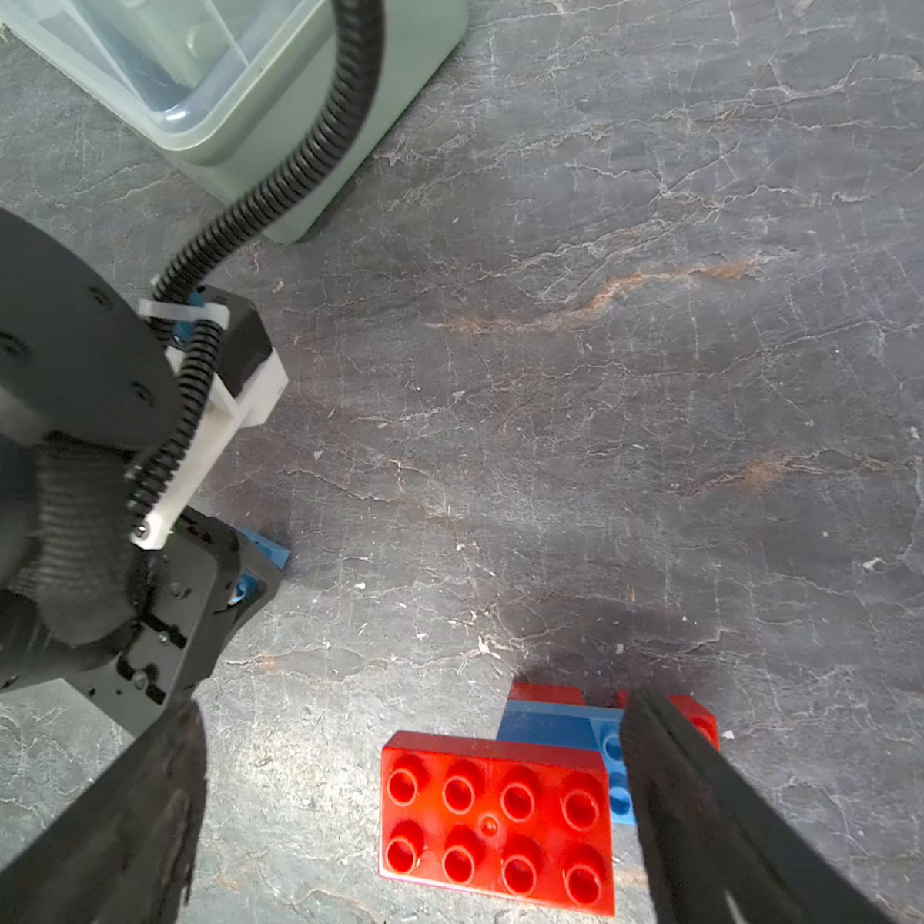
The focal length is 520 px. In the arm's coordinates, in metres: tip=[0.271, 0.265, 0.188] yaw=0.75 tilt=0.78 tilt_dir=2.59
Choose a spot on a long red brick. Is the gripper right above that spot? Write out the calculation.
Long red brick: pixel (497, 817)
Going straight down, the gripper lands at: (499, 661)
Offset right in the image: about 0.009 m
Offset up in the image: about -0.029 m
Image right, in the arm's axes = (cos(yaw), sin(yaw)) = (cos(0.75), sin(0.75)) = (0.732, 0.682)
Image up, in the arm's axes = (-sin(yaw), cos(yaw)) = (-0.682, 0.732)
Move = offset right * image right + offset up * image up = 0.009 * (0.732, 0.682) + (-0.029) * (-0.682, 0.732) = (0.026, -0.015) m
Goal = tip + move = (0.271, 0.265) + (0.026, -0.015) = (0.297, 0.250) m
Length of the move = sqrt(0.026^2 + (-0.015)^2) = 0.030 m
Lined up (within 0.02 m)? 0.030 >= 0.02, so no
